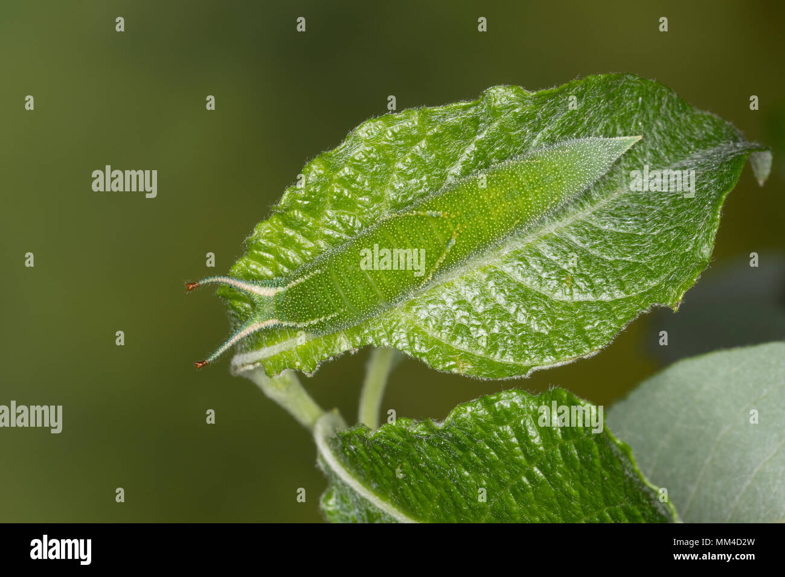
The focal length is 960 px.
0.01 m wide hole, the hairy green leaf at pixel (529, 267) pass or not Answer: No
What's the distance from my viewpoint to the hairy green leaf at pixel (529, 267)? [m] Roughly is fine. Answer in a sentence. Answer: The z-distance from the camera to the hairy green leaf at pixel (529, 267) is 0.08 m.
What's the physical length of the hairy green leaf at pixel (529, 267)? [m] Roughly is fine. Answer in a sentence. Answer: The overall length of the hairy green leaf at pixel (529, 267) works out to 0.04 m.
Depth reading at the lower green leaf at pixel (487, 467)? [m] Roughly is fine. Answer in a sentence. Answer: The distance between the camera and the lower green leaf at pixel (487, 467) comes out to 0.08 m.
